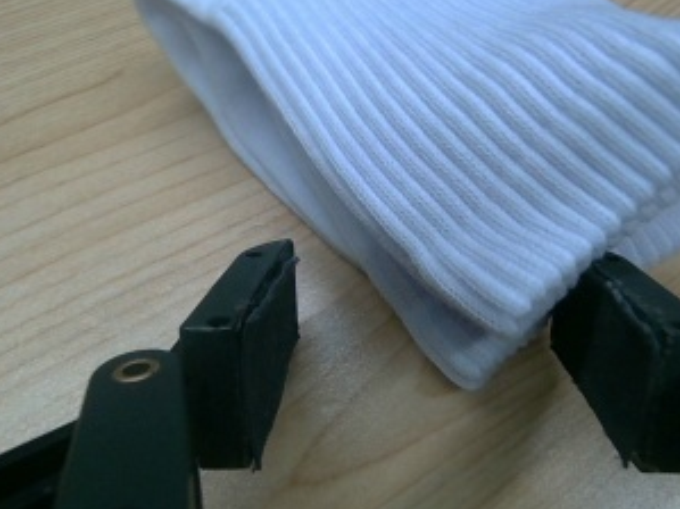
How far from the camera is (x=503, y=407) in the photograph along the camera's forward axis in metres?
0.10

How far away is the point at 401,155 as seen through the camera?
89 mm

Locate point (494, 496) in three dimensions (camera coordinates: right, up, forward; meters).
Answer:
(0.030, -0.047, 0.093)

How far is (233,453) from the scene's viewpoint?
0.231 ft

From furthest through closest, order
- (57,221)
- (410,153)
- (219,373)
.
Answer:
(57,221) > (410,153) > (219,373)

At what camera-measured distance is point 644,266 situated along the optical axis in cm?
9.0

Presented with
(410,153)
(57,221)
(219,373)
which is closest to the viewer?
(219,373)

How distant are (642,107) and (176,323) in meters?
0.10

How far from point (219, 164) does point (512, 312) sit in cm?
9.1

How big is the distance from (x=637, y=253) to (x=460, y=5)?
65 millimetres

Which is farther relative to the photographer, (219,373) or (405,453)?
(405,453)

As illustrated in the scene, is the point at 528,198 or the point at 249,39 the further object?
the point at 249,39

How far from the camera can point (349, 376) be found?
10.6 centimetres

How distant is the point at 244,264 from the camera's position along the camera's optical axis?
8.5 cm

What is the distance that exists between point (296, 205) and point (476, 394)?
0.06m

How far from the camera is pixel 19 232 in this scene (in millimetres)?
126

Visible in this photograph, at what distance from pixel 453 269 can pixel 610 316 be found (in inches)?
1.00

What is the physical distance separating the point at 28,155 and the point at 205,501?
0.339ft

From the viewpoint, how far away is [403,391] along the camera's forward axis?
4.10 inches

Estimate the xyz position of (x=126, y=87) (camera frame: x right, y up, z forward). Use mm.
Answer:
(-63, 50, 152)

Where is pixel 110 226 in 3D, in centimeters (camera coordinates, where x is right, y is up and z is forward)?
(-5.7, 0.7, 12.7)

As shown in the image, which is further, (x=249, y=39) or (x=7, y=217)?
(x=7, y=217)

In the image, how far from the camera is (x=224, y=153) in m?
0.14
